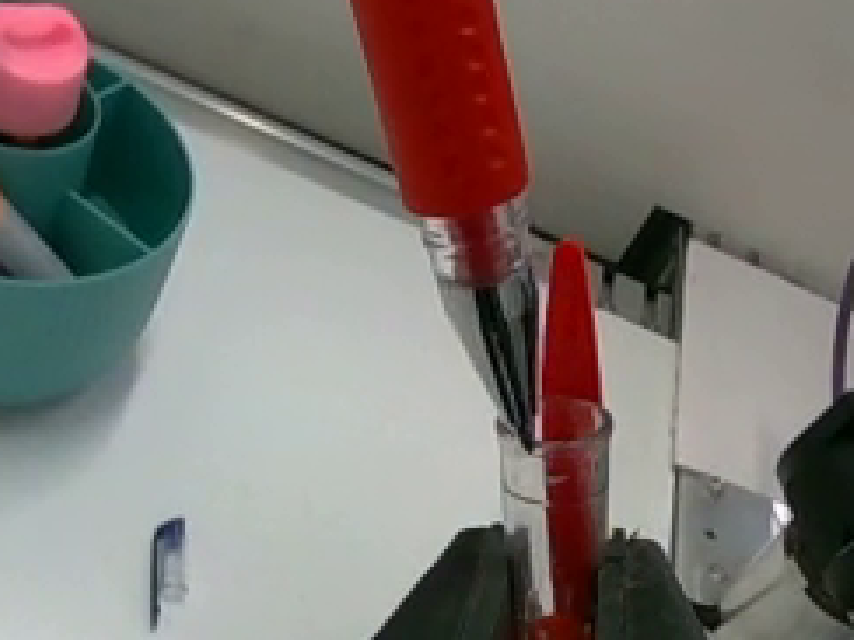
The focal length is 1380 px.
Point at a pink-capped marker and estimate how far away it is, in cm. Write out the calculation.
Location: (26, 54)
Edge pixels: (6, 134), (38, 5)
Apparent span = √((38 - 6)² + (134 - 5)²) = 133 px
Physical span ≈ 4.8 cm
Depth = focal length × physical span / apparent span = 1380 × 4.8 / 133 = 49.8 cm
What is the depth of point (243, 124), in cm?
77.9
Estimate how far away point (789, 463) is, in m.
0.592
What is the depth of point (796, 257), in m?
0.903
